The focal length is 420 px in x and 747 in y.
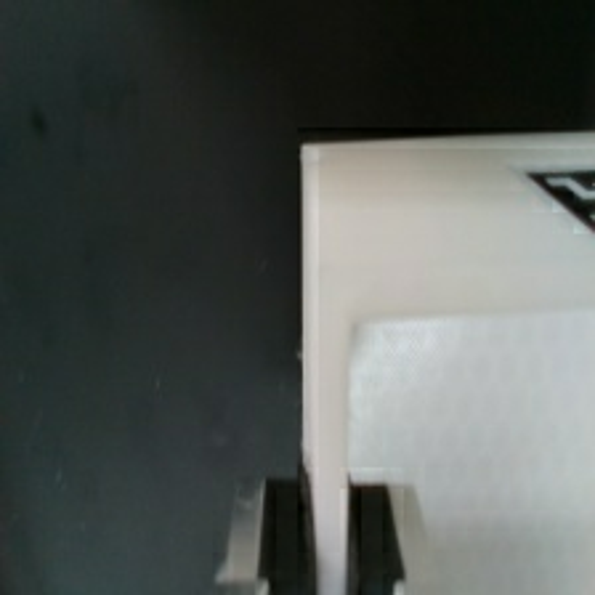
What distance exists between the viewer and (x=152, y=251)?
151 millimetres

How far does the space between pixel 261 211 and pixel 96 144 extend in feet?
0.19

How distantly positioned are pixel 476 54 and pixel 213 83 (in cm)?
8.2

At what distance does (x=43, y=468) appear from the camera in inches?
6.87

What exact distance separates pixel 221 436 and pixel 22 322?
79 millimetres

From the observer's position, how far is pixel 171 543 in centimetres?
17.9

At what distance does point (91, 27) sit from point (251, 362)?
0.08 meters

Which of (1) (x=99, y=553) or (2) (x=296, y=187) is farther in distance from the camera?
(1) (x=99, y=553)

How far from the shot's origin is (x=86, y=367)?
0.16 meters

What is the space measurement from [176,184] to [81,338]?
0.176 feet

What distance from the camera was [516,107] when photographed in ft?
0.43

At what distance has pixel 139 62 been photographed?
0.448ft

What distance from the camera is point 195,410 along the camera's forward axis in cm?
16.4

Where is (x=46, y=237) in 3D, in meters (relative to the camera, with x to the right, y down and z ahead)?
(-0.092, -0.011, 0.152)

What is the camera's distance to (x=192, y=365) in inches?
6.29

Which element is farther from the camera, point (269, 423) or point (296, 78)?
point (269, 423)

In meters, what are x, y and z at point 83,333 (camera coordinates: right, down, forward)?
(-0.083, 0.009, 0.160)

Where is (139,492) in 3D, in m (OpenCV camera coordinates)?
(-0.067, 0.046, 0.174)

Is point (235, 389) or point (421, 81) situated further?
point (235, 389)

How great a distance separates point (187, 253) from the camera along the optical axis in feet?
0.49
